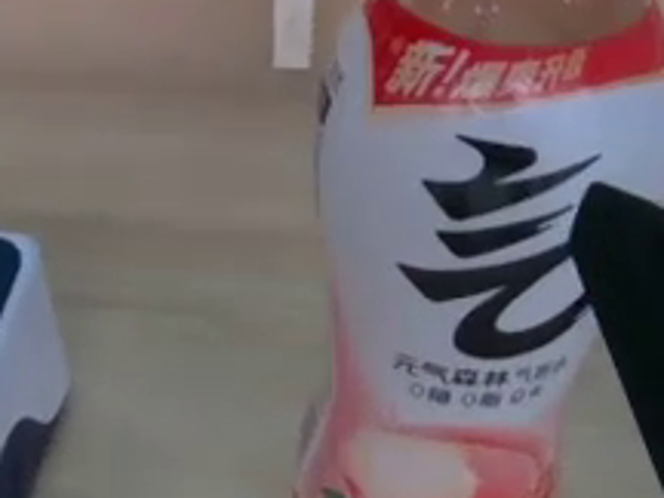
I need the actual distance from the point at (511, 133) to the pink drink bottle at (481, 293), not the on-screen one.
Around 0.033 metres.

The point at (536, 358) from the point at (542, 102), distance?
Around 0.059 metres.

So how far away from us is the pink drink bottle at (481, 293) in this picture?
Around 0.189 metres.

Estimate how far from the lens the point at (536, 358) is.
Around 0.205 metres.

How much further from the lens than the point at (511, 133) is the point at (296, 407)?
Around 0.159 metres.

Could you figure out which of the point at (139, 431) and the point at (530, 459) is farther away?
The point at (139, 431).

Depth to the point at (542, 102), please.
Around 0.167 metres.

